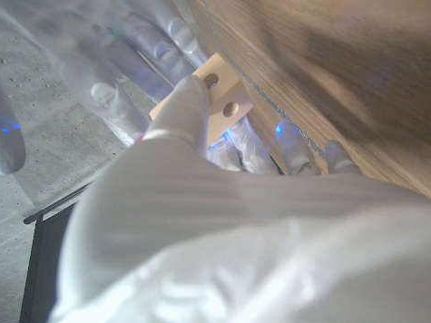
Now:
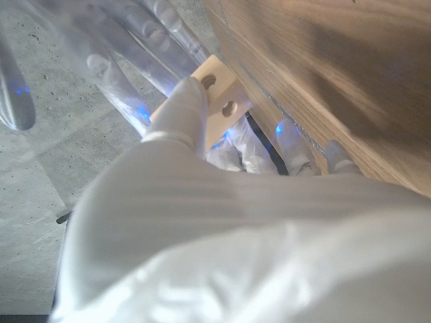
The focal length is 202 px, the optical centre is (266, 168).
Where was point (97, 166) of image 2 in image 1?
[69, 161]
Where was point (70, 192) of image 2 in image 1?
[38, 190]
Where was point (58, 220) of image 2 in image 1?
[26, 221]
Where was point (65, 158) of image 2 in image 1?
[31, 152]
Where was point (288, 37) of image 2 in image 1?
[269, 14]
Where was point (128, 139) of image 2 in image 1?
[102, 131]
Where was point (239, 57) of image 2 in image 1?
[220, 43]
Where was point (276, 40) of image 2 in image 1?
[256, 19]
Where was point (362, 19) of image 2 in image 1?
out of view
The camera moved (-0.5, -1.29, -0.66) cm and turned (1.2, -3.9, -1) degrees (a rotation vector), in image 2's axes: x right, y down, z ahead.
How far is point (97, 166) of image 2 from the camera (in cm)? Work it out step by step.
Match in image 1: (69, 161)
Lens distortion: small
Without the rotation = (69, 161) rotated by (-1.2, 3.9, 1) degrees = (94, 162)
Shift in y = 162 - 166 = -4 px, too small to triangulate
Depth ≈ 74.7 cm
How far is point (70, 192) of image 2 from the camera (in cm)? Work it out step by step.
Match in image 1: (38, 190)
Lens distortion: small
Without the rotation = (38, 190) rotated by (-1.2, 3.9, 1) degrees = (66, 189)
Shift in x = 66 - 70 = -4 px, too small to triangulate
Depth ≈ 75.8 cm
